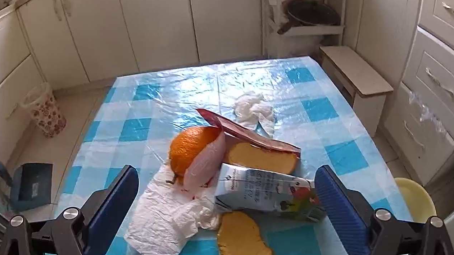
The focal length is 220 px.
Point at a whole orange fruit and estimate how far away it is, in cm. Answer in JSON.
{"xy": [191, 140], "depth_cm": 29.0}
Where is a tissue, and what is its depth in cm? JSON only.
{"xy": [251, 109], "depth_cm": 36.6}
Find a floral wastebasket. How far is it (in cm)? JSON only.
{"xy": [39, 101], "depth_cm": 84.7}
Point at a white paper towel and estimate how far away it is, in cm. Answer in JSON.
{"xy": [169, 214], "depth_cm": 23.3}
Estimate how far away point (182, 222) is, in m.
0.216
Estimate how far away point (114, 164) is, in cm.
30.9
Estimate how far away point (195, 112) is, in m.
0.394
